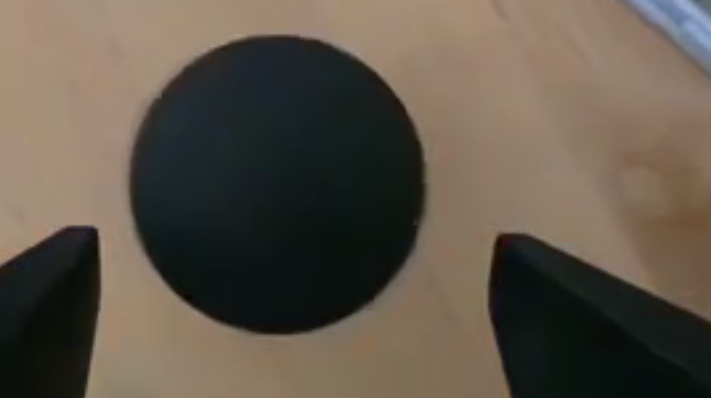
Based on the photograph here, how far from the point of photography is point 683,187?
23.2cm

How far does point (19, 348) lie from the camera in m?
0.074

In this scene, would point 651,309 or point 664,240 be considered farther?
point 664,240

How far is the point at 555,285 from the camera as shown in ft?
0.308

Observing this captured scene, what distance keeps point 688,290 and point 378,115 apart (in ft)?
0.534

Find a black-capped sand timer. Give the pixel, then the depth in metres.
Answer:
(277, 187), 0.093 metres

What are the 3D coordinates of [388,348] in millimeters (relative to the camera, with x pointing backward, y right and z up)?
(-231, 7, -38)

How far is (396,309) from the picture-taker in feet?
0.757

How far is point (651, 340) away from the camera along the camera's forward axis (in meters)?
0.081

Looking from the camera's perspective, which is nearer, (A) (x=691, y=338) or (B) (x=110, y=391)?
(A) (x=691, y=338)

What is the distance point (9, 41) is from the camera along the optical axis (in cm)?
23.0

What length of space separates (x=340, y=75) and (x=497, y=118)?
14.3 centimetres

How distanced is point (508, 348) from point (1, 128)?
0.174 m

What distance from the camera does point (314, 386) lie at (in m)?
0.230

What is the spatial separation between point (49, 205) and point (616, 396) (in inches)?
7.16

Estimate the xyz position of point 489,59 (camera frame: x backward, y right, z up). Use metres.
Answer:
(-0.232, 0.034, 0.037)

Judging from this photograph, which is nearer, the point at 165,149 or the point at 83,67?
the point at 165,149

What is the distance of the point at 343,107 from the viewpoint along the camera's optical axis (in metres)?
0.093
